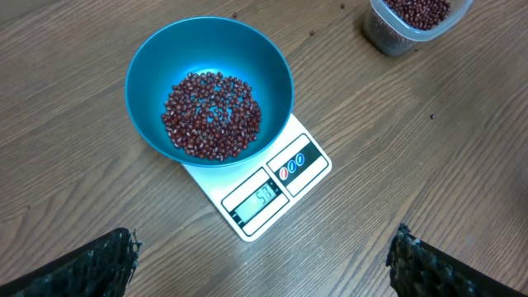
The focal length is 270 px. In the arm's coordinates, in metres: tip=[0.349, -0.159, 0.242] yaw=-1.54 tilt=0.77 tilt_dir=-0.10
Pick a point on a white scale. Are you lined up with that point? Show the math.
White scale: at (253, 189)
Going straight down, the gripper lands at: (238, 237)
Gap right in the picture ≈ 0.016 m
Gap up in the picture ≈ 0.057 m
Picture right, in the arm's axes = (cos(yaw), sin(yaw)) = (cos(-1.54), sin(-1.54)) = (0.031, -1.000)
Picture up, in the arm's axes = (-sin(yaw), cos(yaw)) = (1.000, 0.031)
Move = gap right · picture right + gap up · picture up = 0.016 · (0.031, -1.000) + 0.057 · (1.000, 0.031) = (0.057, -0.014) m
Goal = tip + move = (0.349, -0.159) + (0.057, -0.014) = (0.406, -0.173) m
Distance to move = √(0.057² + (-0.014)²) = 0.059 m
Lined up (within 0.02 m)? 0.059 ≥ 0.02, so no
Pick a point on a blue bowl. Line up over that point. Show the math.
Blue bowl: at (206, 44)
Going straight down, the gripper lands at: (238, 237)
Gap right in the picture ≈ -0.048 m
Gap up in the picture ≈ 0.216 m
Picture right, in the arm's axes = (cos(yaw), sin(yaw)) = (cos(-1.54), sin(-1.54)) = (0.031, -1.000)
Picture up, in the arm's axes = (-sin(yaw), cos(yaw)) = (1.000, 0.031)
Move = gap right · picture right + gap up · picture up = -0.048 · (0.031, -1.000) + 0.216 · (1.000, 0.031) = (0.215, 0.055) m
Goal = tip + move = (0.349, -0.159) + (0.215, 0.055) = (0.564, -0.104) m
Distance to move = √(0.215² + 0.055²) = 0.222 m
Lined up already (within 0.02 m)? 0.222 ≥ 0.02, so no
